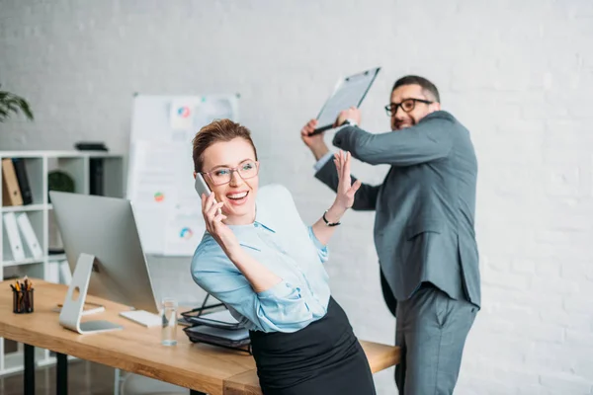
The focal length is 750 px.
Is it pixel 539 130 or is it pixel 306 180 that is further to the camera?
pixel 306 180

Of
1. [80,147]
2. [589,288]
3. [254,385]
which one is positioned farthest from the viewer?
[80,147]

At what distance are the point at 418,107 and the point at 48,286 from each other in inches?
71.4

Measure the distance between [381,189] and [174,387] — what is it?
3.73 feet

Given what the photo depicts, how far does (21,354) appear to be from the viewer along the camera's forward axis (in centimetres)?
459

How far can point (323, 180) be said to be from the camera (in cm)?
311

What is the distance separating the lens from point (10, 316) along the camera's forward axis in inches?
109

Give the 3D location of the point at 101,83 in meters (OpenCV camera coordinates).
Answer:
(-1.31, -0.77, 5.05)

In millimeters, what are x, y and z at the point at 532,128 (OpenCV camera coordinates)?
(1038, -302, 3303)

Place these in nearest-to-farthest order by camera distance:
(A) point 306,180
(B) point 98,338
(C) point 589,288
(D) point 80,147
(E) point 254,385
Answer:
(E) point 254,385 → (B) point 98,338 → (C) point 589,288 → (A) point 306,180 → (D) point 80,147

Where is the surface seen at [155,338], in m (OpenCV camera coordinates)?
(-0.46, 0.46, 2.45)

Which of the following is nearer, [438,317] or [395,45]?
[438,317]

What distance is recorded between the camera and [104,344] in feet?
7.77

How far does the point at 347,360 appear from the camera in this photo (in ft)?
6.39

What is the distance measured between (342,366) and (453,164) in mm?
1061

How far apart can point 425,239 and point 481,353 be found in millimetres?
1185

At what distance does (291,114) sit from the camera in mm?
4109

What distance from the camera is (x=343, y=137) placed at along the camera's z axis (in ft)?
9.31

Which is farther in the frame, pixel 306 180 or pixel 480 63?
pixel 306 180

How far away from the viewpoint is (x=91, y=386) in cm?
421

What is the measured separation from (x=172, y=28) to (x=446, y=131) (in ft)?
8.14

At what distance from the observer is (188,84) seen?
4.57 metres

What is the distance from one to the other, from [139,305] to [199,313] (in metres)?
0.27
